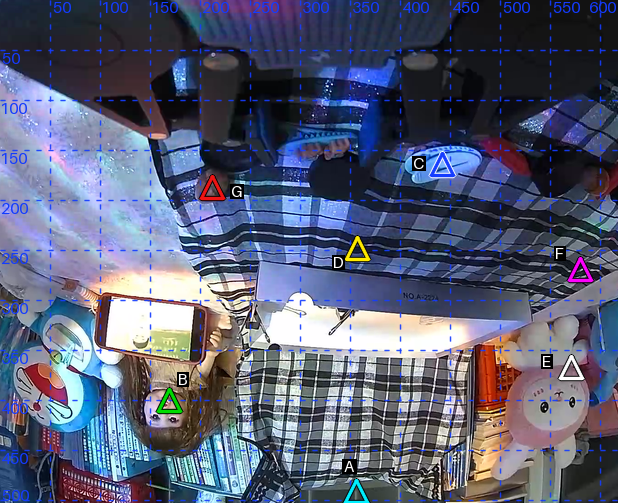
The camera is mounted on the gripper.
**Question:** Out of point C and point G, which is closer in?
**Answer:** Point C

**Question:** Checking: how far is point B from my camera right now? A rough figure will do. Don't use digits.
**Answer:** Forty-three centimetres

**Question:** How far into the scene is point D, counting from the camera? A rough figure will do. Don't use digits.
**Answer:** Twenty-six centimetres

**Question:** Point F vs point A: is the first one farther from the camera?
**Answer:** No

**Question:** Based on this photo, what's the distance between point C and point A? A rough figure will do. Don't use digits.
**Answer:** Eighty-nine centimetres

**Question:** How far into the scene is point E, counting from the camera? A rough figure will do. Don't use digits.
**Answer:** Forty-five centimetres

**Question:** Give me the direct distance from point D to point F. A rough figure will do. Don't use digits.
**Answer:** Twenty-five centimetres

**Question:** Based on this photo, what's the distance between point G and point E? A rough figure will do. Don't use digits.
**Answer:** Sixty-three centimetres

